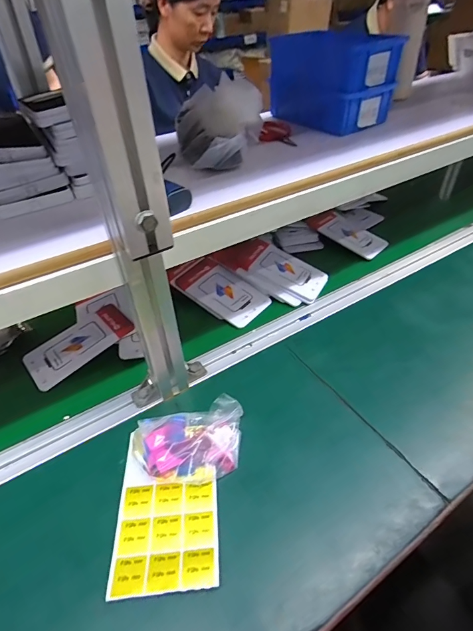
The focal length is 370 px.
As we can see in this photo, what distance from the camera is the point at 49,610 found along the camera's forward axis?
336 mm

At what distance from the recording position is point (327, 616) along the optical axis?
32.5 centimetres

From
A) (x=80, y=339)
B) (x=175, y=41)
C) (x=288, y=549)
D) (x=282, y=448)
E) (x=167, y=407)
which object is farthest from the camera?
(x=175, y=41)

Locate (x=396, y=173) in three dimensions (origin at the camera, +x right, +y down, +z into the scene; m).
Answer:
(0.426, -0.378, 0.989)

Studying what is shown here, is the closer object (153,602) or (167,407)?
(153,602)

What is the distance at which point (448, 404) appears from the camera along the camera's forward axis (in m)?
0.481

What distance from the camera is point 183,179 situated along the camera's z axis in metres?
0.541

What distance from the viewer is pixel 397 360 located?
538 millimetres

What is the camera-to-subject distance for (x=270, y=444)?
0.447m

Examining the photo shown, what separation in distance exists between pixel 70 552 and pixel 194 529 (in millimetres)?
124

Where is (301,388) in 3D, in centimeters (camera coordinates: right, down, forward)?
(8.9, 10.0, 51.2)

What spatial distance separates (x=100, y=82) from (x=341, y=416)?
1.407 feet

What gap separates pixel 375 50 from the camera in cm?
56.8

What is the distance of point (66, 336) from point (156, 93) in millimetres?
883

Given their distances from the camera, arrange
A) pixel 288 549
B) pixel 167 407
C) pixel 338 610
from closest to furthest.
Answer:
1. pixel 338 610
2. pixel 288 549
3. pixel 167 407

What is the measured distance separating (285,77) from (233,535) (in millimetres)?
688

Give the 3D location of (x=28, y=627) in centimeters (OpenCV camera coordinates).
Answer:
(-18.3, 27.4, 32.7)

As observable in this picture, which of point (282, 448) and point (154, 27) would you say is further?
point (154, 27)

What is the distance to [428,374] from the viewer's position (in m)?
0.519

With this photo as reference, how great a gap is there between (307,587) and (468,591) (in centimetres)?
34.8

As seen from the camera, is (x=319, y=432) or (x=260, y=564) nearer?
(x=260, y=564)

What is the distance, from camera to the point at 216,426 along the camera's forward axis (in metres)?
0.453

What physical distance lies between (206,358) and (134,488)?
217 mm
